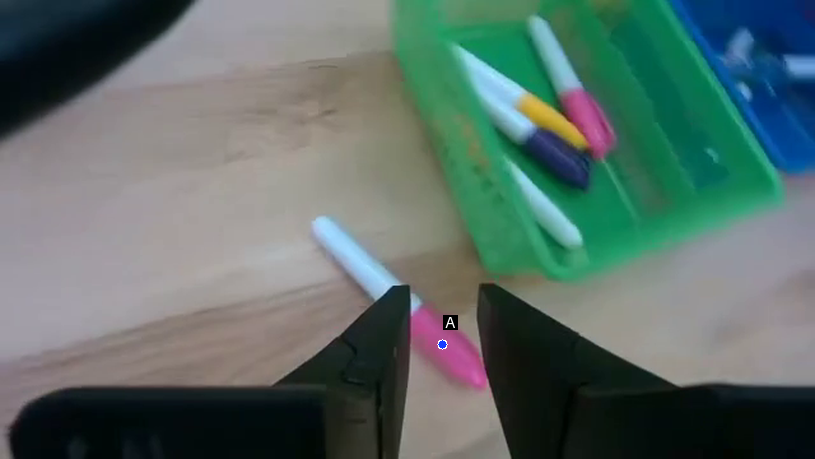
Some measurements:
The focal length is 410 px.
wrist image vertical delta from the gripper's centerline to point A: down by 4 centimetres
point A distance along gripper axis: 3 centimetres
